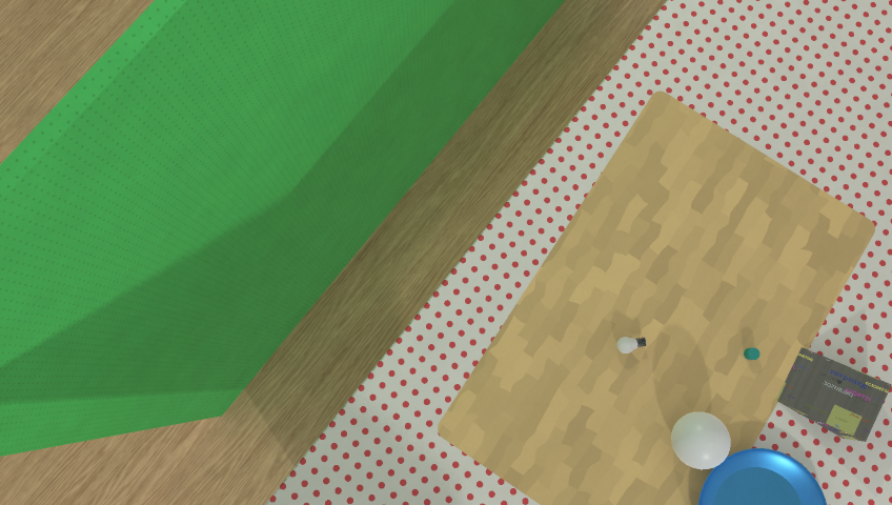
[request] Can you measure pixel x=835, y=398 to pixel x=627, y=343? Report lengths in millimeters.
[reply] 259 mm
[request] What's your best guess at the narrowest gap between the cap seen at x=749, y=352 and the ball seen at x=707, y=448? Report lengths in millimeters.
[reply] 92 mm
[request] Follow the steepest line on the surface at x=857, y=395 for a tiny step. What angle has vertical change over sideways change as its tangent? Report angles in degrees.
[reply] 27 degrees
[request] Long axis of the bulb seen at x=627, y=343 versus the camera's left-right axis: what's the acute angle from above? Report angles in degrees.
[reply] 11 degrees
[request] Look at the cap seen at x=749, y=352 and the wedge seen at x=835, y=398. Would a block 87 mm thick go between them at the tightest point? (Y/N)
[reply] N
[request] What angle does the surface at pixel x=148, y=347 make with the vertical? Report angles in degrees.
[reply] 0 degrees
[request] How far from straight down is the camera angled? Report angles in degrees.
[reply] 10 degrees
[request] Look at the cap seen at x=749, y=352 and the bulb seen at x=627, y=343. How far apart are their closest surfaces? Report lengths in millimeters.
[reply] 127 mm
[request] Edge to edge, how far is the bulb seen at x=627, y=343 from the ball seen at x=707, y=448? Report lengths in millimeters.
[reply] 93 mm
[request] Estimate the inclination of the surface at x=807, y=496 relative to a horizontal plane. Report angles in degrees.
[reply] 26 degrees
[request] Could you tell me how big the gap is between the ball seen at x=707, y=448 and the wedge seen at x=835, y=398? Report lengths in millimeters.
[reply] 90 mm
